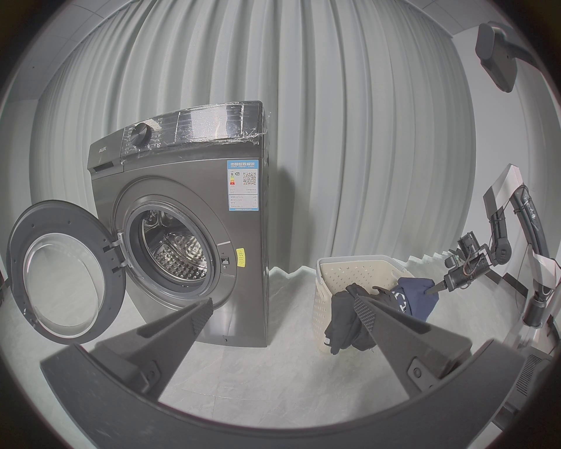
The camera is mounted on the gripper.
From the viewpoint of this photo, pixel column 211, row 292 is 42.1 centimetres away.
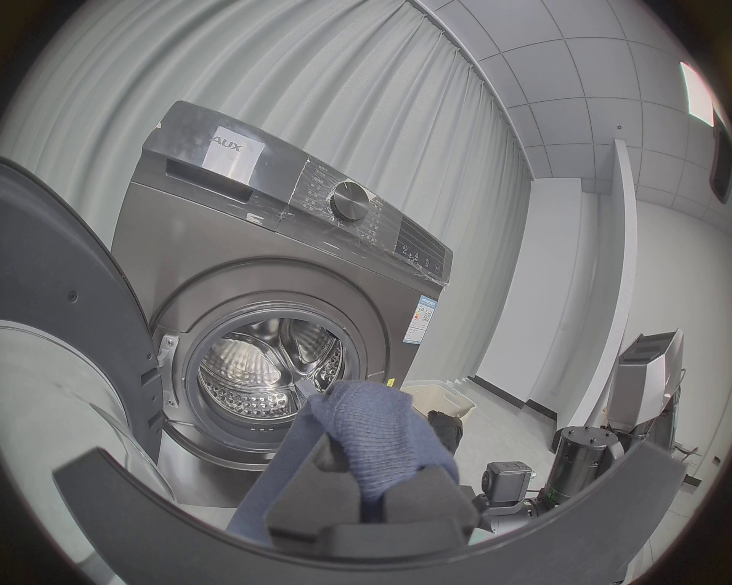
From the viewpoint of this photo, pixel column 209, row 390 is 30.9 centimetres away.
